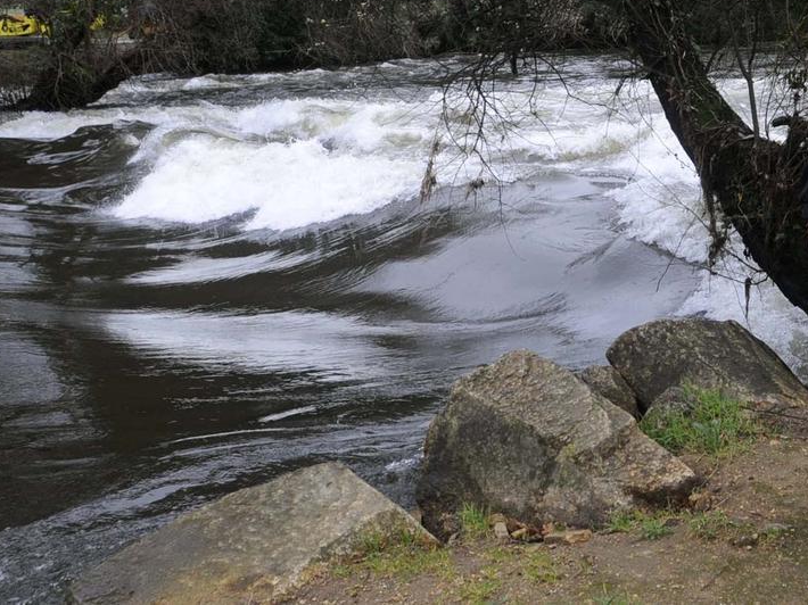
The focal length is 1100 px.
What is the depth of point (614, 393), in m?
5.738
